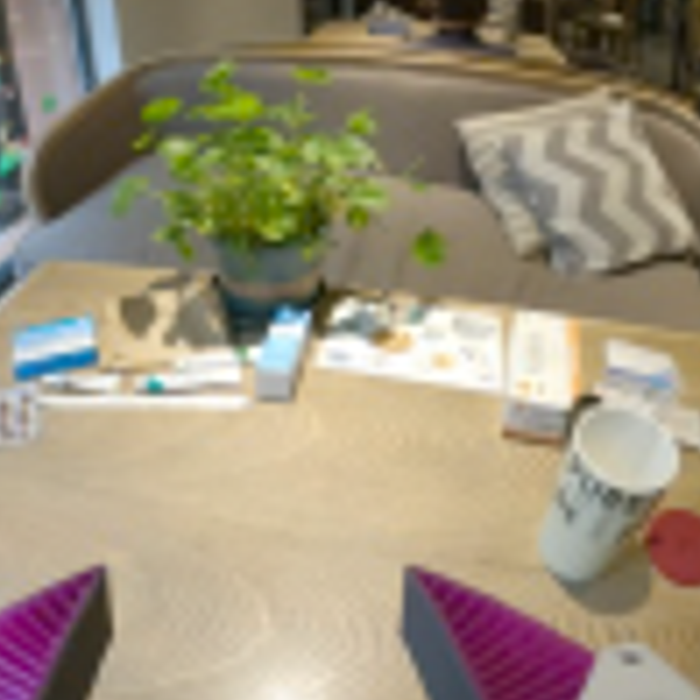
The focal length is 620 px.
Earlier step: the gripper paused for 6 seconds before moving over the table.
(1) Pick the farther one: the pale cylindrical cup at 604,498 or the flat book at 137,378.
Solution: It would be the flat book.
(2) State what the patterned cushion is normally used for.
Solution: It is normally used to make a seat more comfortable to sit on or lean against.
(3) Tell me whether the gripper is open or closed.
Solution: The gripper is open, with a wide gap between its two jaws.
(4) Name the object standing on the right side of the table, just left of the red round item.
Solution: It is a white cup with dark lettering on it.
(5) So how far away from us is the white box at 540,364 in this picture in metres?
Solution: Maybe 0.629m.
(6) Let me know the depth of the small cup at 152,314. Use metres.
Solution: Its depth is about 0.730m.
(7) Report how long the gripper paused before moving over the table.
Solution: The gripper paused for 6 seconds.
